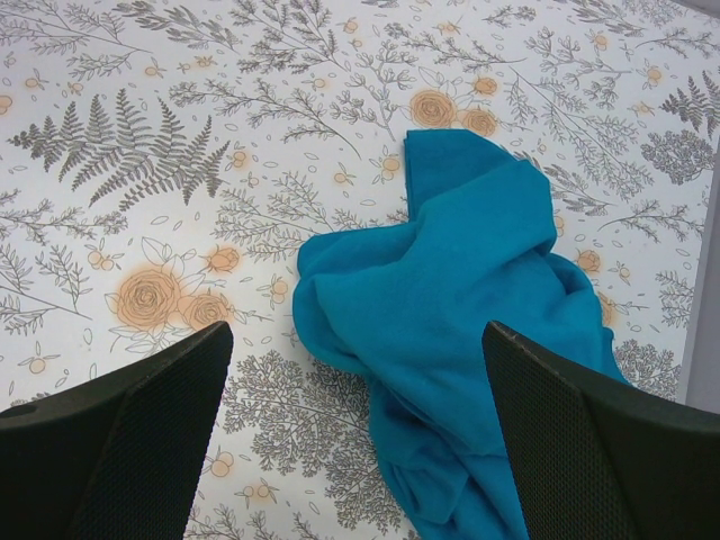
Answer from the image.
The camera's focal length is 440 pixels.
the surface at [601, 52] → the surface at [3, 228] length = 51.3 centimeters
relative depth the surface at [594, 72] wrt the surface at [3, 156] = 8.1 centimeters
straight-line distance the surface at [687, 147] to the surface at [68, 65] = 52.2 centimeters
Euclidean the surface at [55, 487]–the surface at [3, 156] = 35.1 centimeters
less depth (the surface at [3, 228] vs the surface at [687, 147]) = the surface at [3, 228]
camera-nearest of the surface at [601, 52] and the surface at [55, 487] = the surface at [55, 487]
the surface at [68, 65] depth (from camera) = 34.5 centimeters
